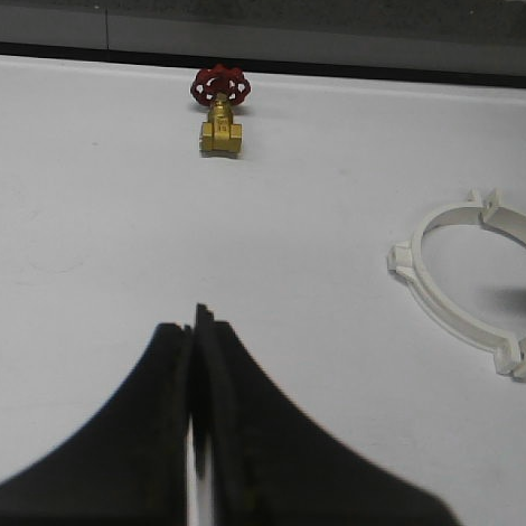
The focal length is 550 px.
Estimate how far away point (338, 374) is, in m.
0.352
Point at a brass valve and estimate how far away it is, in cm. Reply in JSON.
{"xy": [218, 88], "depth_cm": 48.5}
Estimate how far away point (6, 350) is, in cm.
34.6
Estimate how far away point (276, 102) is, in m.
0.520
